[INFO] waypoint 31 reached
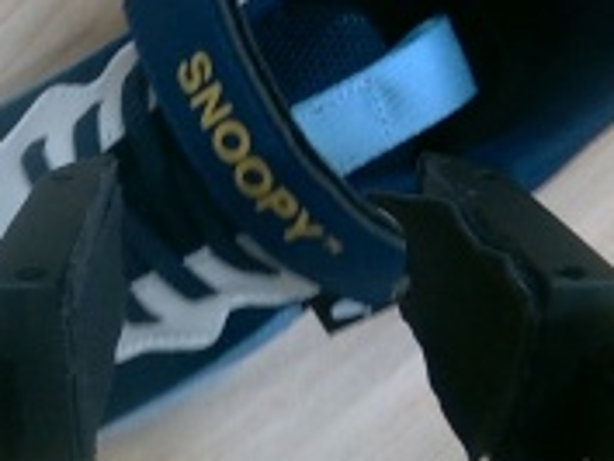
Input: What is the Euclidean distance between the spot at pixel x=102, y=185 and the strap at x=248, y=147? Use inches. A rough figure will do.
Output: 2 inches
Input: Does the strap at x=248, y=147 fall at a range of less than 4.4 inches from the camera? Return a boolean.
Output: false
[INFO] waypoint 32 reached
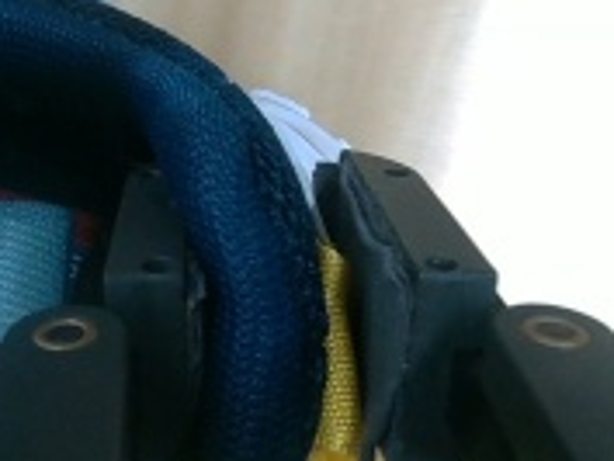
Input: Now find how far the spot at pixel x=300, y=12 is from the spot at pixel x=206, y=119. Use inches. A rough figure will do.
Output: 4 inches
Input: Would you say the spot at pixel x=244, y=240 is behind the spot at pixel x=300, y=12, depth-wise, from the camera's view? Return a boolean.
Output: false
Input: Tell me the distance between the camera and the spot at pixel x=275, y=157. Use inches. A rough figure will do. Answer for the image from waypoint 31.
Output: 6 inches
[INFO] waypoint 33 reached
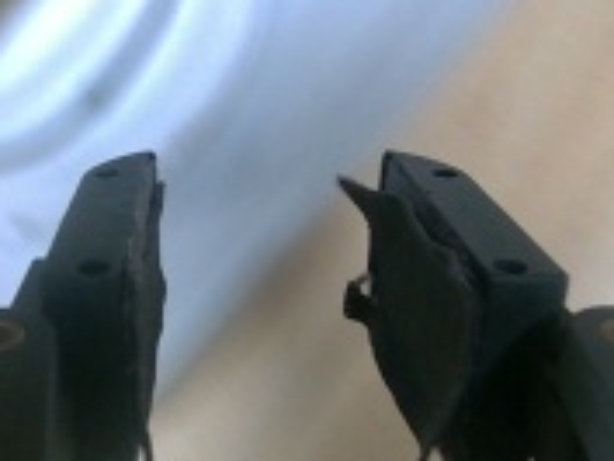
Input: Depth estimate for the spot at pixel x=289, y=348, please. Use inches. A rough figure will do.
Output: 6 inches
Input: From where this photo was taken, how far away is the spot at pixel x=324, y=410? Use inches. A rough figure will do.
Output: 6 inches
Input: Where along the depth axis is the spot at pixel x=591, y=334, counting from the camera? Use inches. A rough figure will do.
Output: 3 inches
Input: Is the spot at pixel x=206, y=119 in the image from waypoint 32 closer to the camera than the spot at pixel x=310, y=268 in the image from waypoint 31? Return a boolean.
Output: true
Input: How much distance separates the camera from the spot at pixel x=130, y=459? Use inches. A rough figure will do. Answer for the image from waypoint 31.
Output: 8 inches
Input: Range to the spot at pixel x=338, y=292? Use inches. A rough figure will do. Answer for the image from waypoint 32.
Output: 4 inches
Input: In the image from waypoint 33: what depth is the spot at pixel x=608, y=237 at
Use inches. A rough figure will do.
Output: 5 inches
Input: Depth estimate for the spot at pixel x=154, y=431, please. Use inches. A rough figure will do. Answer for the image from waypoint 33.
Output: 6 inches
